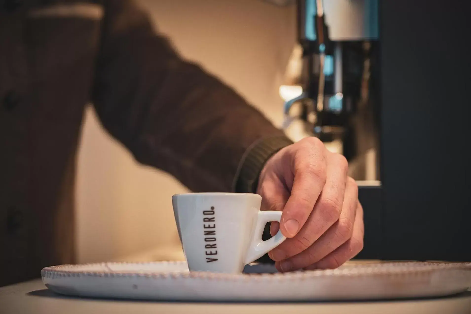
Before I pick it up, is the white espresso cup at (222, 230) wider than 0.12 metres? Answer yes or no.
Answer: no
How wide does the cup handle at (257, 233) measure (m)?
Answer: 0.021 metres
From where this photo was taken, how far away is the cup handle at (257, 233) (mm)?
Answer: 547 millimetres
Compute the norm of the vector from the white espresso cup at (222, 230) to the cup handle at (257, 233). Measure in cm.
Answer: 3.8 centimetres
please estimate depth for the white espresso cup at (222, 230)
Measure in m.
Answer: 0.518 metres
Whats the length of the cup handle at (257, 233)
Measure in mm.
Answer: 42 millimetres
